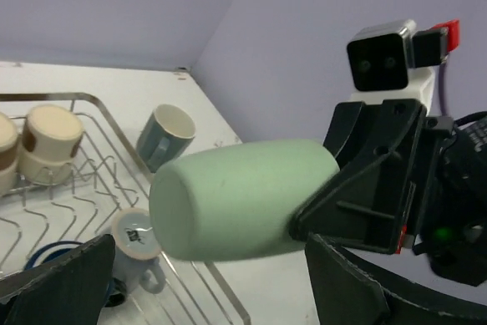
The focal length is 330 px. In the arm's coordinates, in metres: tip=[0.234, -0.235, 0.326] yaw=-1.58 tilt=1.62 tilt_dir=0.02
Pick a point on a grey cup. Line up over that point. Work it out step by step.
Grey cup: at (138, 246)
Where the gripper would land: below the picture
Gap right in the picture ~ 0.015 m
Gap up in the picture ~ 0.133 m
Picture right, in the arm's axes = (cos(yaw), sin(yaw)) = (cos(-1.58), sin(-1.58)) = (-0.009, -1.000)
Picture up, in the arm's axes = (-sin(yaw), cos(yaw)) = (1.000, -0.009)
Move = gap right * picture right + gap up * picture up = 0.015 * (-0.009, -1.000) + 0.133 * (1.000, -0.009) = (0.133, -0.016) m
Goal = tip + move = (0.234, -0.235) + (0.133, -0.016) = (0.367, -0.251) m
Distance to move = sqrt(0.133**2 + (-0.016)**2) = 0.134 m
Lined up to begin with (within 0.02 m)? 0.134 >= 0.02, so no
